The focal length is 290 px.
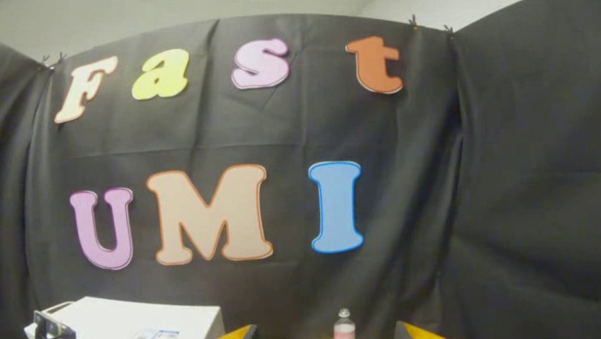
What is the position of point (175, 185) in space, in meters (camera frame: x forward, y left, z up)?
(0.817, 0.393, -0.044)

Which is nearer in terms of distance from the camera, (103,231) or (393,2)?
(103,231)

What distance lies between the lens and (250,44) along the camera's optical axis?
3.157ft

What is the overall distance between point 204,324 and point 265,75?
0.864 metres

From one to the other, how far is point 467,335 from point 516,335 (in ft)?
0.676

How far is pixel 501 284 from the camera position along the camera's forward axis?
52.3 cm

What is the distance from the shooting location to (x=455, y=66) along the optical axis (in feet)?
2.851

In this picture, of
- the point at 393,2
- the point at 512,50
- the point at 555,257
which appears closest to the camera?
the point at 555,257

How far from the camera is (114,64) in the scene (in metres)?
0.865

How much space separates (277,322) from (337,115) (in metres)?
0.774

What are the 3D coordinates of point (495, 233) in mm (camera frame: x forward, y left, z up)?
(592, -515, -175)

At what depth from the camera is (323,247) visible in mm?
805

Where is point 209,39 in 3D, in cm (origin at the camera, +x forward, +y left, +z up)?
(94.8, 36.1, 58.7)

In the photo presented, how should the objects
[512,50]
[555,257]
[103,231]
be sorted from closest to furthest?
[555,257] < [512,50] < [103,231]

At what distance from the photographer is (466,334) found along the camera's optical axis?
1.935ft

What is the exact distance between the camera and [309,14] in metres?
1.013

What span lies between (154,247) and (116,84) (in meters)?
0.701

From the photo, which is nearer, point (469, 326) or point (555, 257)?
point (555, 257)

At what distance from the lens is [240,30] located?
0.986 m

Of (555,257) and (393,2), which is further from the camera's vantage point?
(393,2)

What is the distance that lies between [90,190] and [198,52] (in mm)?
674

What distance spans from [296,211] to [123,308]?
582mm

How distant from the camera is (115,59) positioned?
87.0 centimetres
